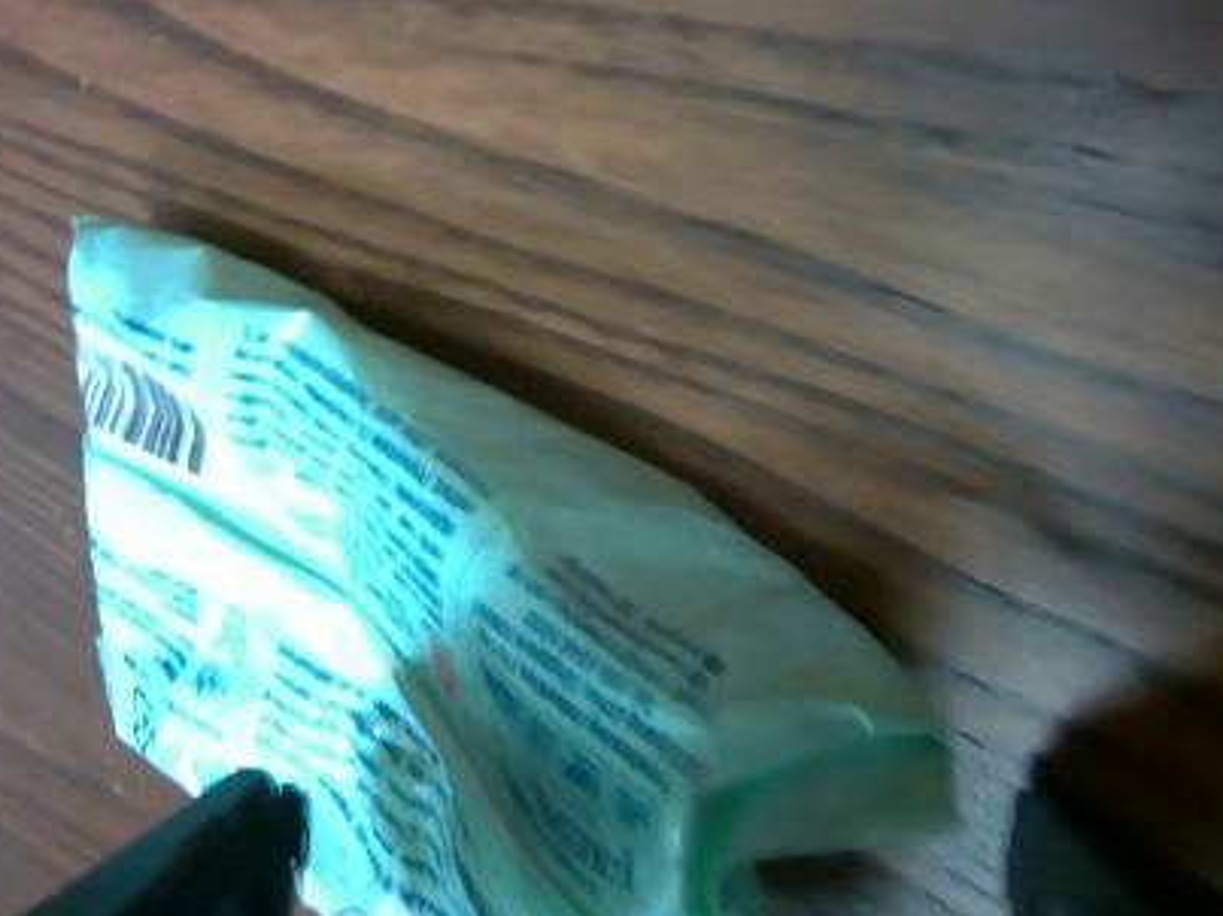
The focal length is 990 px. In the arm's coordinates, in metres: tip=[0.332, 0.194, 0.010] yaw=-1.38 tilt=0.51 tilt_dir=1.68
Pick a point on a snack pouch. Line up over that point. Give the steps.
Snack pouch: at (450, 620)
Spot straight below the gripper: (672, 827)
Gap right in the image: about -0.022 m
Gap up in the image: about 0.020 m
Image right, in the arm's axes = (cos(yaw), sin(yaw)) = (cos(-1.38), sin(-1.38)) = (0.190, -0.982)
Image up, in the arm's axes = (-sin(yaw), cos(yaw)) = (0.982, 0.190)
Move = gap right * image right + gap up * image up = -0.022 * (0.190, -0.982) + 0.020 * (0.982, 0.190) = (0.015, 0.025) m
New position = tip + move = (0.332, 0.194) + (0.015, 0.025) = (0.347, 0.219) m
Distance to move = sqrt(0.015^2 + 0.025^2) = 0.029 m
Lined up to begin with (within 0.02 m)? 0.029 >= 0.02, so no
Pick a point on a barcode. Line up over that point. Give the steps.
Barcode: at (141, 414)
Spot straight below the gripper: (672, 827)
Gap right in the image: about -0.076 m
Gap up in the image: about 0.029 m
Image right, in the arm's axes = (cos(yaw), sin(yaw)) = (cos(-1.38), sin(-1.38)) = (0.190, -0.982)
Image up, in the arm's axes = (-sin(yaw), cos(yaw)) = (0.982, 0.190)
Move = gap right * image right + gap up * image up = -0.076 * (0.190, -0.982) + 0.029 * (0.982, 0.190) = (0.014, 0.080) m
New position = tip + move = (0.332, 0.194) + (0.014, 0.080) = (0.346, 0.274) m
Distance to move = sqrt(0.014^2 + 0.080^2) = 0.081 m
Lined up to begin with (within 0.02 m)? 0.081 >= 0.02, so no
